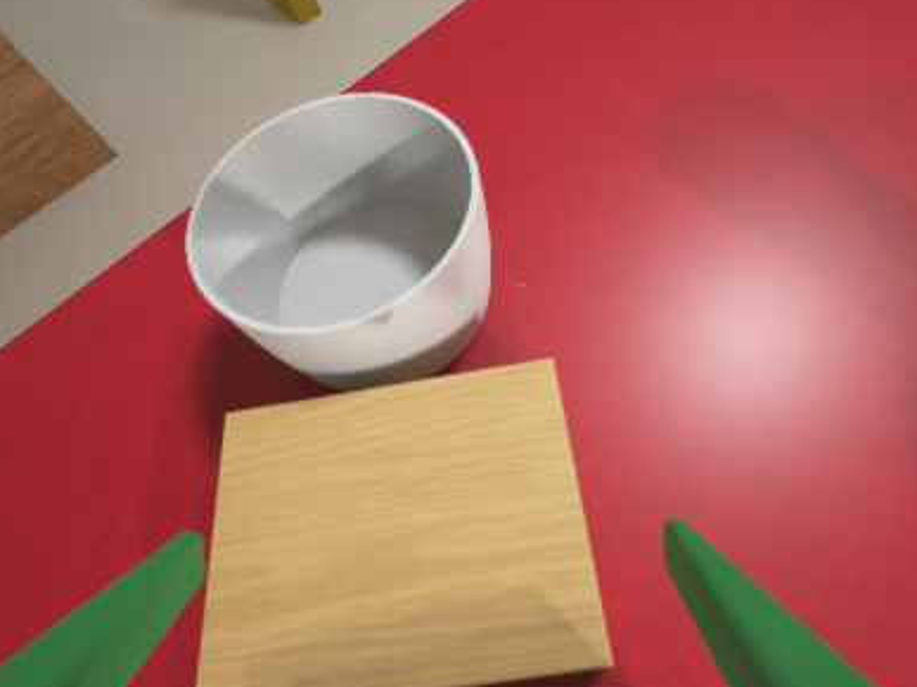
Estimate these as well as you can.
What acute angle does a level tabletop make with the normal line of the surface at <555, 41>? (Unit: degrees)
90°
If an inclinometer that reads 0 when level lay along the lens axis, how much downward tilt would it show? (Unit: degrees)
63°
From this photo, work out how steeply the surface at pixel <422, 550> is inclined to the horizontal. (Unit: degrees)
0°
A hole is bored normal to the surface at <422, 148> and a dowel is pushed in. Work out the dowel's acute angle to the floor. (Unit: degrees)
2°
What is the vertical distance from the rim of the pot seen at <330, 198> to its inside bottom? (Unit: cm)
7 centimeters
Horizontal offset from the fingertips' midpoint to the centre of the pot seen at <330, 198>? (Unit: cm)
16 centimeters
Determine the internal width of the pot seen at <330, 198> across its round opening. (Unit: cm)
12 centimeters
